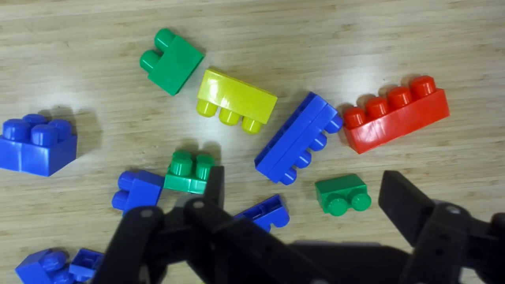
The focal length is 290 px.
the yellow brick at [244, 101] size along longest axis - 0.094 m
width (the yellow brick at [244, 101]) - 0.059 m
